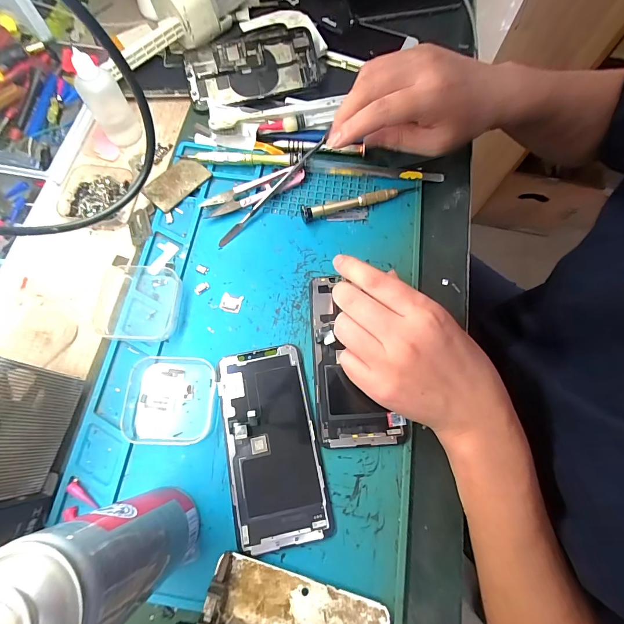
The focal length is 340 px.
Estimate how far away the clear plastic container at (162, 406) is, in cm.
25.9
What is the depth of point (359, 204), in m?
0.311
